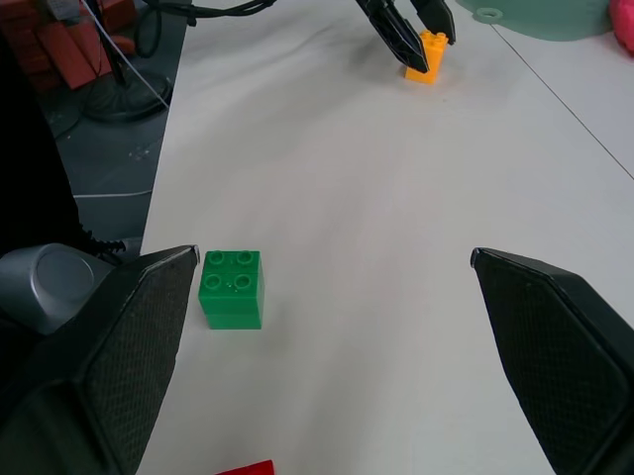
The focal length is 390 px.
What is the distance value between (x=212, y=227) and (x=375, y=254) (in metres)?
0.120

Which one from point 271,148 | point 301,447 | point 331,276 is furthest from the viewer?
point 271,148

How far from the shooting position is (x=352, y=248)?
272 millimetres

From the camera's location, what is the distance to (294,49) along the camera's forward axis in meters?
0.466

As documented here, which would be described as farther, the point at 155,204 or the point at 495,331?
the point at 155,204

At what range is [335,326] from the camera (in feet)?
0.763

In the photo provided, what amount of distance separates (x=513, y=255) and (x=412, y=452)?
13.7 centimetres

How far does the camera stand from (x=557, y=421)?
0.067 meters

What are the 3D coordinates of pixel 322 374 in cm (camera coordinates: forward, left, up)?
(21.2, -0.6, -7.5)

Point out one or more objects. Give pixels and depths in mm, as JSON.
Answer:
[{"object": "green cube", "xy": [230, 287], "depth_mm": 202}]

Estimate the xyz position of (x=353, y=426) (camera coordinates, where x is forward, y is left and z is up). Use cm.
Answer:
(19.4, -2.0, -9.4)

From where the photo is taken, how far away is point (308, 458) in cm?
18.3

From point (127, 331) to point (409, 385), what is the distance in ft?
0.582

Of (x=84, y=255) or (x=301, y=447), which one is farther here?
(x=84, y=255)

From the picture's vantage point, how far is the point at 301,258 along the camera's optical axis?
266mm

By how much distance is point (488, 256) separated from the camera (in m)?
0.094

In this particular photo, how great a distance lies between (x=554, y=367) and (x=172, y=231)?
264mm

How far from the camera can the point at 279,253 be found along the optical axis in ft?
0.884
